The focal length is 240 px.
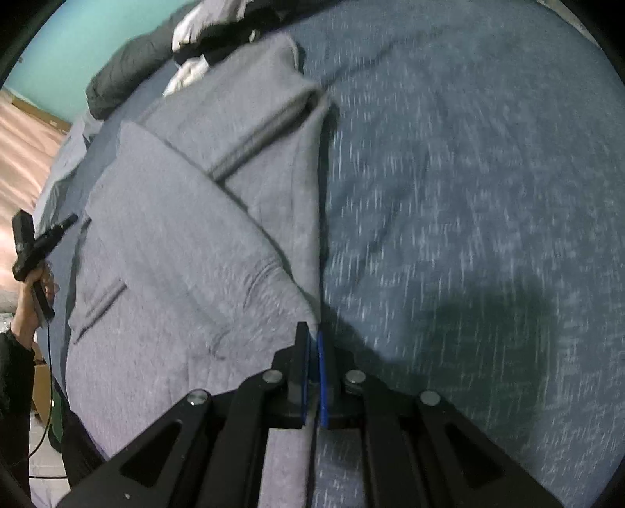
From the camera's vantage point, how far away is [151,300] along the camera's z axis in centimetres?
17.0

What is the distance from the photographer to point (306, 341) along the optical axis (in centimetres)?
10.7

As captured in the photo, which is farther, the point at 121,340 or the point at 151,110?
the point at 151,110

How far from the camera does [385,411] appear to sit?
2.54 inches

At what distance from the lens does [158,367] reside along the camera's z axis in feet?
0.533

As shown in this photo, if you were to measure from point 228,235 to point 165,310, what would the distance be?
0.084 m

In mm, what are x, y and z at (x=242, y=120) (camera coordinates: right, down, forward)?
(-62, -134, 179)

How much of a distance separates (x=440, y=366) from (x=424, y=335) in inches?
0.74

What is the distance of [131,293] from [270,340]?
18.7 cm

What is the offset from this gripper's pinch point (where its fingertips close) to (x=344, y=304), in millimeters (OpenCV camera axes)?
(17, -16, 2)

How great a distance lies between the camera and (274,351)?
12.7cm

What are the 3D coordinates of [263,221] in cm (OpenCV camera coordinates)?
(-3.0, -2.9, 14.4)

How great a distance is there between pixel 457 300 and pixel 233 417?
114 mm

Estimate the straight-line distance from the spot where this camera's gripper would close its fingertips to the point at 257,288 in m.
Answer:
0.042

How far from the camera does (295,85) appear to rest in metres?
0.155

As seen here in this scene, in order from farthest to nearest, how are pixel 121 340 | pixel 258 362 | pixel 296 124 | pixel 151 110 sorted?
pixel 151 110 > pixel 121 340 > pixel 296 124 > pixel 258 362

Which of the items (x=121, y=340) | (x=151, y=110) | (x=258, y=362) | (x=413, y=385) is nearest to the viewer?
(x=413, y=385)

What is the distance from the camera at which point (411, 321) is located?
115 mm

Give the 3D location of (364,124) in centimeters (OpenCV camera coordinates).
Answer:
(4.0, -11.1, 15.8)

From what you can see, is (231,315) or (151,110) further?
(151,110)

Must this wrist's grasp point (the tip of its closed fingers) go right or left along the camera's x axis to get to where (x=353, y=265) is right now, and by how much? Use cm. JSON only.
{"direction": "right", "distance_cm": 2.2}

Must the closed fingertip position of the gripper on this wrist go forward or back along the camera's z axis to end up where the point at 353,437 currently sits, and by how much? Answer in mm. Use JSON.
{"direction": "back", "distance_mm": 27}

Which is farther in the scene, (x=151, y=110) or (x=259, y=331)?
(x=151, y=110)

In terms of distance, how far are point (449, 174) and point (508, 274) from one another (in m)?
0.071

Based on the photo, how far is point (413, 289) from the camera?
119 millimetres

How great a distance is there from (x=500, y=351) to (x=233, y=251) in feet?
0.543

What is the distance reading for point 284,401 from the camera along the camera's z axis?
7.5 centimetres
